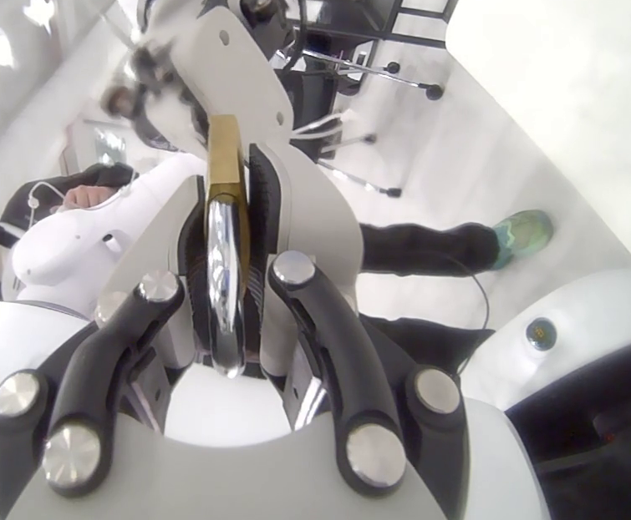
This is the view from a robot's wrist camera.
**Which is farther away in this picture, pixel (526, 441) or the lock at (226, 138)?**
pixel (526, 441)

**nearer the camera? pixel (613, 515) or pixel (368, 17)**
pixel (613, 515)

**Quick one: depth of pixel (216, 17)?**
126 millimetres

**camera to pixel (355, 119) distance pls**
2521 millimetres

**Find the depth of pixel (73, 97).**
3965 millimetres

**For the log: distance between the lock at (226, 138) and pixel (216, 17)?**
53 millimetres

